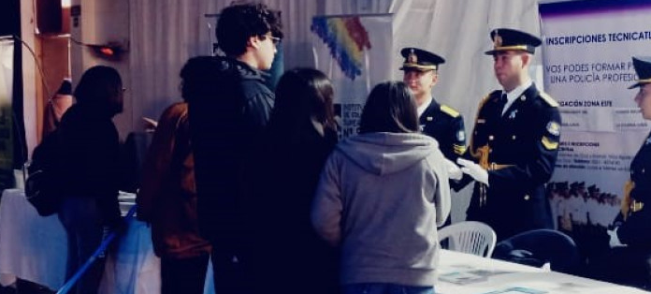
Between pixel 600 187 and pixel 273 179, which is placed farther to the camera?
pixel 600 187

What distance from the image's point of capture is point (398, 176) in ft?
7.49

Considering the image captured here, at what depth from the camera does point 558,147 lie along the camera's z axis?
403 cm

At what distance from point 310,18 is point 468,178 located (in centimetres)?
259

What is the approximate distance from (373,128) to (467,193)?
10.9 feet

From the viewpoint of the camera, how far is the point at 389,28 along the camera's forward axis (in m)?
4.95

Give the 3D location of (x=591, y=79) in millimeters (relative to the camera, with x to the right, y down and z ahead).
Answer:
(1284, -330, 4094)

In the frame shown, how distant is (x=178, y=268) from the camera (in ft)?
10.8

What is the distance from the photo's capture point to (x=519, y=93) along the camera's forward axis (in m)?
3.81

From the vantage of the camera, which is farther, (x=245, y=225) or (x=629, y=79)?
(x=629, y=79)

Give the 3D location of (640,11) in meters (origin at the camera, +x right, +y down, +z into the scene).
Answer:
(1.42, -0.61, 3.82)

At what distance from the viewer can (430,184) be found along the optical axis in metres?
2.32

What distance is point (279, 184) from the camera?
2.44m

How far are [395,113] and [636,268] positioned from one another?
1147 mm

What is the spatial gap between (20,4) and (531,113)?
25.1 feet

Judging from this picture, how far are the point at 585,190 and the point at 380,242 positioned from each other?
7.34 feet

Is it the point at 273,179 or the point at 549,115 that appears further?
the point at 549,115

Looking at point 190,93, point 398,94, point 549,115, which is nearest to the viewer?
point 398,94

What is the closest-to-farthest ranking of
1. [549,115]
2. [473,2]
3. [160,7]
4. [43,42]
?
[549,115]
[473,2]
[160,7]
[43,42]

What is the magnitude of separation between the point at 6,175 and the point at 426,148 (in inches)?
139

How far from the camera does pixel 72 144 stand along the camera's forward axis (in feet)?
12.9

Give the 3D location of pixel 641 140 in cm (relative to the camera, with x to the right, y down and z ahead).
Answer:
(147, -3, 391)

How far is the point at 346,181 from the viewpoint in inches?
90.9
